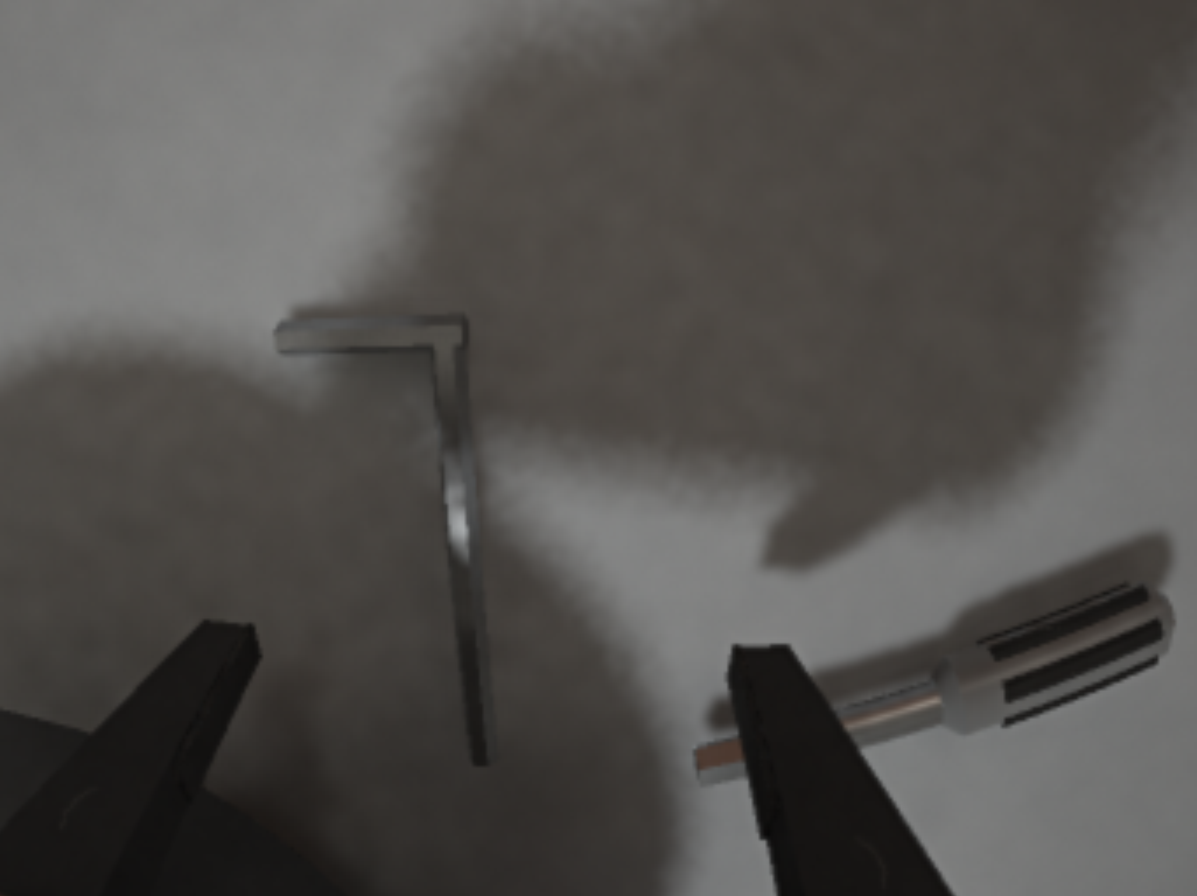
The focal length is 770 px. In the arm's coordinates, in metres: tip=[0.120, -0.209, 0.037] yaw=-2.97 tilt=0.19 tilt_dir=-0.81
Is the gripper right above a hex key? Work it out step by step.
Hex key: pixel (460, 477)
Where the gripper would land: (511, 594)
Gap right in the picture ≈ -0.007 m
Gap up in the picture ≈ 0.023 m
Picture right, in the arm's axes = (cos(yaw), sin(yaw)) = (cos(-2.97), sin(-2.97)) = (-0.985, -0.171)
Picture up, in the arm's axes = (-sin(yaw), cos(yaw)) = (0.171, -0.985)
Move = gap right * picture right + gap up * picture up = -0.007 * (-0.985, -0.171) + 0.023 * (0.171, -0.985) = (0.011, -0.021) m
New position = tip + move = (0.120, -0.209) + (0.011, -0.021) = (0.131, -0.230) m
Distance to move = sqrt(0.011^2 + (-0.021)^2) = 0.024 m
Lined up (within 0.02 m)? 0.024 >= 0.02, so no
